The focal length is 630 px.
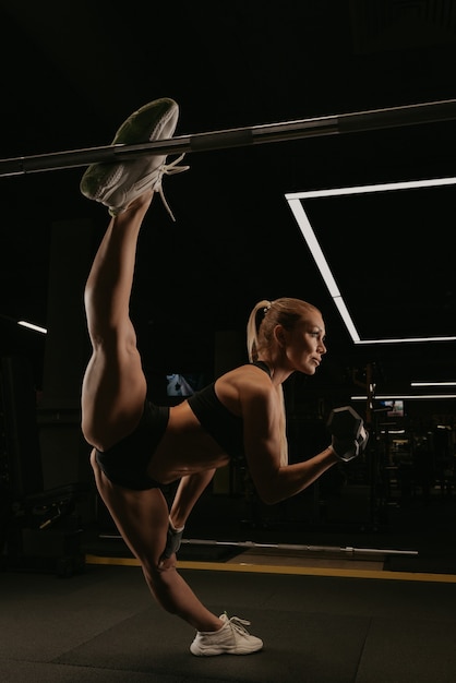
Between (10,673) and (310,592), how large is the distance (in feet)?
6.43

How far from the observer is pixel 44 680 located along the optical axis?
89.3 inches

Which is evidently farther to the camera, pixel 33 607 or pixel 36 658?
pixel 33 607

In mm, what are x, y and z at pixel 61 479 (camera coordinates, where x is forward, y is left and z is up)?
(5594, 1477, -1225)

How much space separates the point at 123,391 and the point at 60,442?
162 inches

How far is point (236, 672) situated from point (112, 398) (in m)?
1.25

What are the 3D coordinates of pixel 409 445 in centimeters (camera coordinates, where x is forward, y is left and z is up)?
(1144, -330, -189)

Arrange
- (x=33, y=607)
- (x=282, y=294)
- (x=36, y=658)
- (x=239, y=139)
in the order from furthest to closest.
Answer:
1. (x=282, y=294)
2. (x=33, y=607)
3. (x=36, y=658)
4. (x=239, y=139)

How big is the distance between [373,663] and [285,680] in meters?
0.44

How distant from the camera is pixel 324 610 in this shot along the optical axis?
10.9 feet

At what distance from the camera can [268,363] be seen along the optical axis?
6.46 feet

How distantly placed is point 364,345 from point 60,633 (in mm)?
9910

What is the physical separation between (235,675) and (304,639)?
1.91 ft

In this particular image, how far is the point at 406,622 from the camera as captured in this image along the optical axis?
313cm

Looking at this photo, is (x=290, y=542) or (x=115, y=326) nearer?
(x=115, y=326)

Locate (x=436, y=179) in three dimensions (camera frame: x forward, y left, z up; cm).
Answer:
(473, -157, 122)

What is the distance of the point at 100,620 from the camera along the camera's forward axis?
10.3 feet

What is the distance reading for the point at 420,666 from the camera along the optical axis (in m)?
2.47

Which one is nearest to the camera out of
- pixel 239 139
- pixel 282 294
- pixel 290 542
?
pixel 239 139

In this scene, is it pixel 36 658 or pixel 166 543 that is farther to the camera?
pixel 36 658

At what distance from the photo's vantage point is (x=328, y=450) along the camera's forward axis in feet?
5.73

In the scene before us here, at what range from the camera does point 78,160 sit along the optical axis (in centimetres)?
168

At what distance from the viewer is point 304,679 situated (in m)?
2.28
